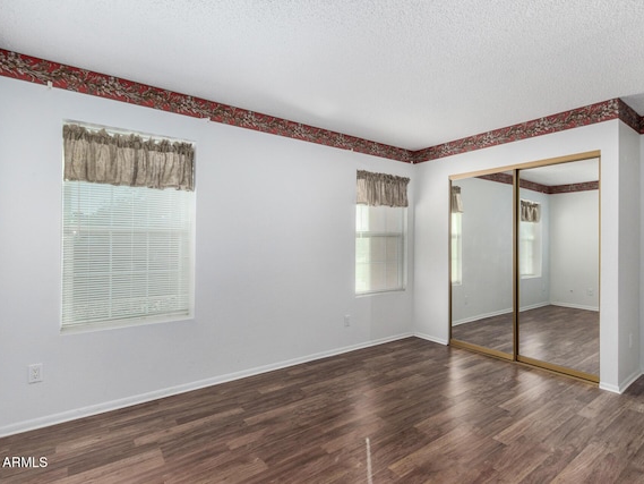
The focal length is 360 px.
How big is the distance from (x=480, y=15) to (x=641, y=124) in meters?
2.80

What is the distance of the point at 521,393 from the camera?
3133 mm

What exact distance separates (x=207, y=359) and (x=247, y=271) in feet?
2.91

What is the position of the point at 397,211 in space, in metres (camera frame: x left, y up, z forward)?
(-1.05, 0.42, 4.92)

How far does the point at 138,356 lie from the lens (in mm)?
2982

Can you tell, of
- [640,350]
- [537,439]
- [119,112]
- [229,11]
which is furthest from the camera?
[640,350]

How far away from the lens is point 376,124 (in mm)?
3928

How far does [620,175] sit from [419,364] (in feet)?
8.60

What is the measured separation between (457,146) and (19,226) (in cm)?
443

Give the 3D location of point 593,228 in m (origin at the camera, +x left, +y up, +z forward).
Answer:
(-2.60, 0.13, 3.38)

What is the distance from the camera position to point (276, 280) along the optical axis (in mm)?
3767

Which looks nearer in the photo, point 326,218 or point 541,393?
point 541,393

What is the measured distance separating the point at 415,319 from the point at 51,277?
4155mm

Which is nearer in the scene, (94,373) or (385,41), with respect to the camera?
(385,41)

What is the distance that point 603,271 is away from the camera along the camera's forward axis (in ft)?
10.6

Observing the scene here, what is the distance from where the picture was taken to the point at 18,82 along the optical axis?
2.55m

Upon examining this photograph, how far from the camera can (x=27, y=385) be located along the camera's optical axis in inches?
101

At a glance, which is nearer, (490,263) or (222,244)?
(222,244)

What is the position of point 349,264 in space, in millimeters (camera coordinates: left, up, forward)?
(-334, -275, 4349)

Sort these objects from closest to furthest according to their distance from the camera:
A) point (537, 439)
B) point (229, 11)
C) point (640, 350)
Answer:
point (229, 11)
point (537, 439)
point (640, 350)

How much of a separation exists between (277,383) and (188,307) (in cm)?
109

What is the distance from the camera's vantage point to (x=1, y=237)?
8.13 ft

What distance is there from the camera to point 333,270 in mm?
4213
